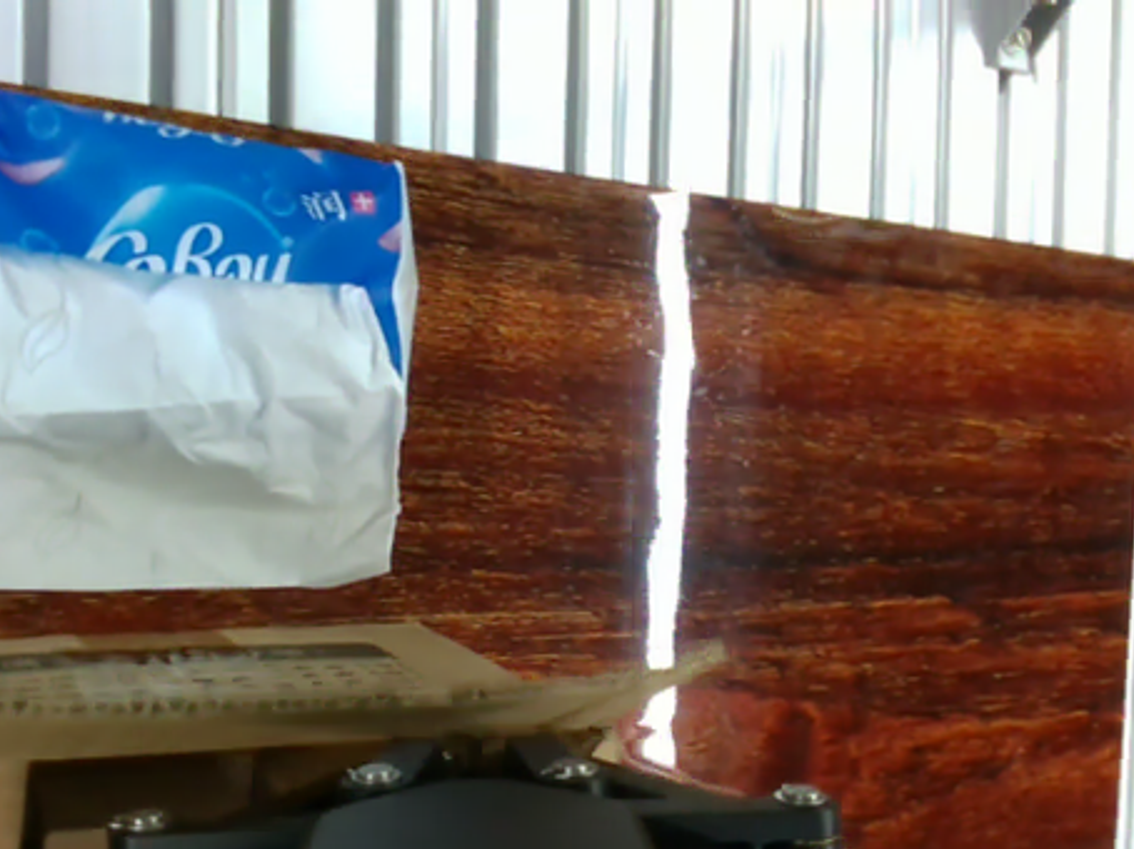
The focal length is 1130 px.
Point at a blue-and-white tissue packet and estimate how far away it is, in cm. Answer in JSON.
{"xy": [168, 278], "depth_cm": 33.6}
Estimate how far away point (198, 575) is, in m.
0.392
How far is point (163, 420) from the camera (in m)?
0.340
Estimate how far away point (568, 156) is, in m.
0.452
